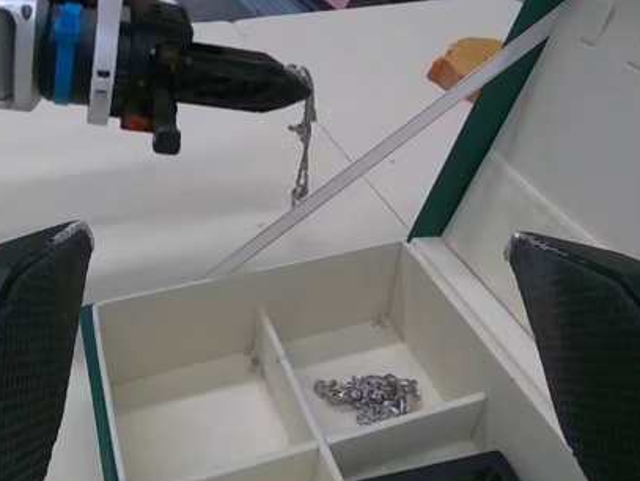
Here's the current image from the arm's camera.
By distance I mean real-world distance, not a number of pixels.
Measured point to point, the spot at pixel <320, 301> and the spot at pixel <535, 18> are 16.8 cm apart.
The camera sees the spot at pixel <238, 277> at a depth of 29.3 cm.
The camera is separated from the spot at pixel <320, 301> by 32.2 cm.
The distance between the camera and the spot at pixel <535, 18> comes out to 27.6 cm.
